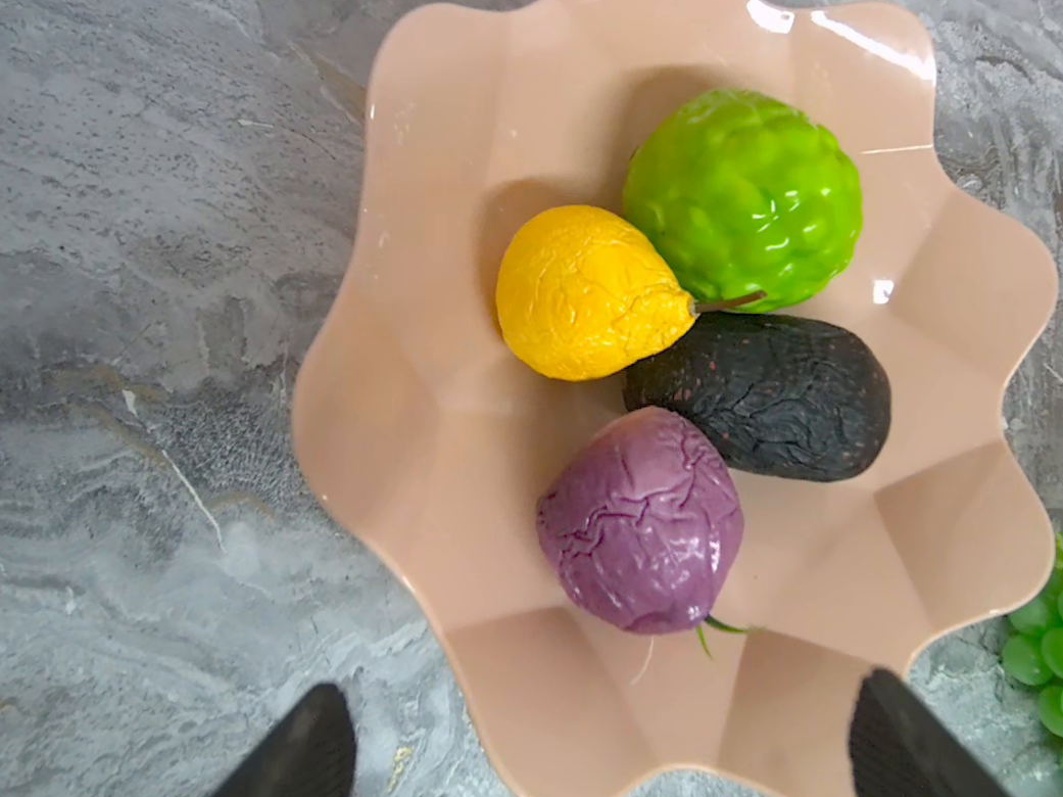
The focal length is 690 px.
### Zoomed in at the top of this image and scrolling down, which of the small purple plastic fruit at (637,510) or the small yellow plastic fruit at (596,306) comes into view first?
the small yellow plastic fruit

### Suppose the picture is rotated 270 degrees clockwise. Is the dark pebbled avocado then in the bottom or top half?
top

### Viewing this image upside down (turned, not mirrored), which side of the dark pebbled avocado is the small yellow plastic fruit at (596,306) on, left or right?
right

